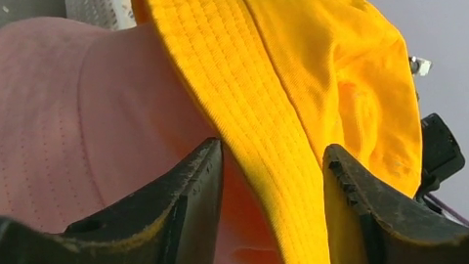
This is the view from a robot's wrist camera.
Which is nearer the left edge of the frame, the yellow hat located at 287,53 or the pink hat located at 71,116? The pink hat
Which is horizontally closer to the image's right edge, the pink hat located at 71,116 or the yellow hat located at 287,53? The yellow hat
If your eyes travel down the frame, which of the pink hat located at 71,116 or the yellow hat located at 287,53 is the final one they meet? The pink hat
